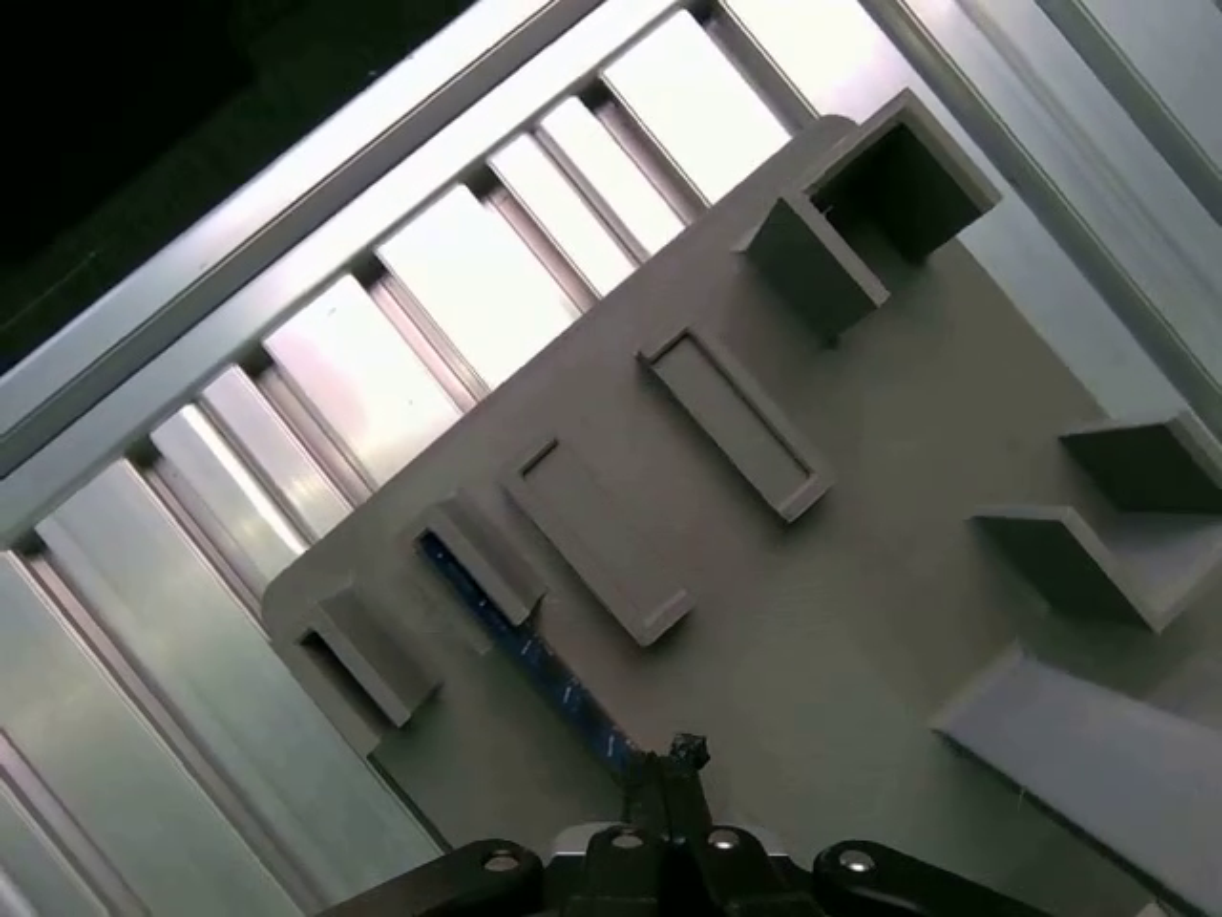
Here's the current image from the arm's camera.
Would you say the grey holder block at (697, 371) is wider than 2 in?
=> no
Estimate the actual length of the grey holder block at (697, 371).
=> around 2.2 in
